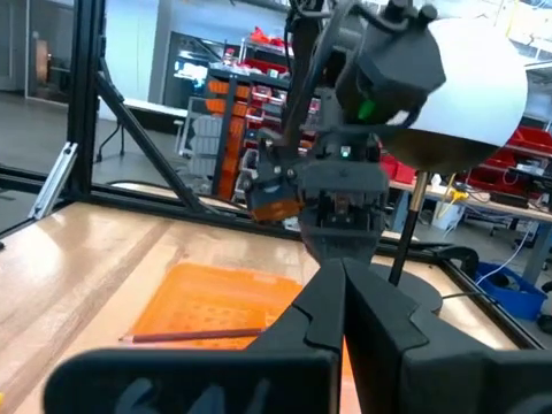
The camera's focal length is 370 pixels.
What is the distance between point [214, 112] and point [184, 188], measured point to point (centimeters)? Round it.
~215 centimeters
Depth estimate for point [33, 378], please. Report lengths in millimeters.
Its depth is about 309 millimeters.
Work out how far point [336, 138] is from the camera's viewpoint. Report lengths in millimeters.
308 millimeters, roughly.
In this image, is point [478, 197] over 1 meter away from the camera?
yes
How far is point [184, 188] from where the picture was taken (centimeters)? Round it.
I'd say 71 centimeters.
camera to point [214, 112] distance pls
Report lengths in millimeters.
I'd estimate 2744 millimeters.
